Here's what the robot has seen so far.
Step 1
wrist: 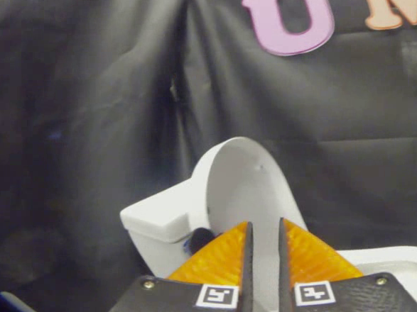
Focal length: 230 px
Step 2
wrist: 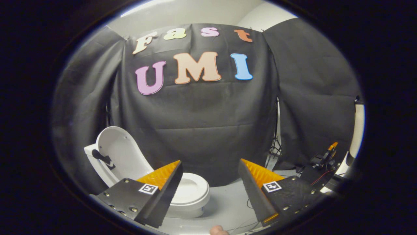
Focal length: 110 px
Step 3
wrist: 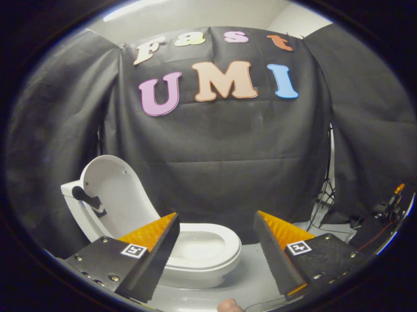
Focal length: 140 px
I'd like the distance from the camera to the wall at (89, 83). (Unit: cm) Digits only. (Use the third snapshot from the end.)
52.2

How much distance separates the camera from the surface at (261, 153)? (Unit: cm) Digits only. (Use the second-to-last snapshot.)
94.7

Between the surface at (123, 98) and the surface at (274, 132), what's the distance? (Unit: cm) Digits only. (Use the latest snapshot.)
103.5

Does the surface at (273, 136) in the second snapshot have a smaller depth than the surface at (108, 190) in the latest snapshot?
No

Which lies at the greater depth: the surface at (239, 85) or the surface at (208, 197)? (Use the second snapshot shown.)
surface at (239, 85)

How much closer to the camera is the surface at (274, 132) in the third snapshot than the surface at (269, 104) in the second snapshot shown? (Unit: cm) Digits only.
11.9

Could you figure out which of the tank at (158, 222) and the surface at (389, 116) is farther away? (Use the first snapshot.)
surface at (389, 116)

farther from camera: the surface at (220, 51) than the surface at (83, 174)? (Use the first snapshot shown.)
Yes

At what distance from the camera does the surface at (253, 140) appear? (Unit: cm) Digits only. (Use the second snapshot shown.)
85.0

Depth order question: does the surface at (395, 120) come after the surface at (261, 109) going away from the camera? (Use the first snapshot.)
No

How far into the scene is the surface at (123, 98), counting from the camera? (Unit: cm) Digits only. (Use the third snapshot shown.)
81.9

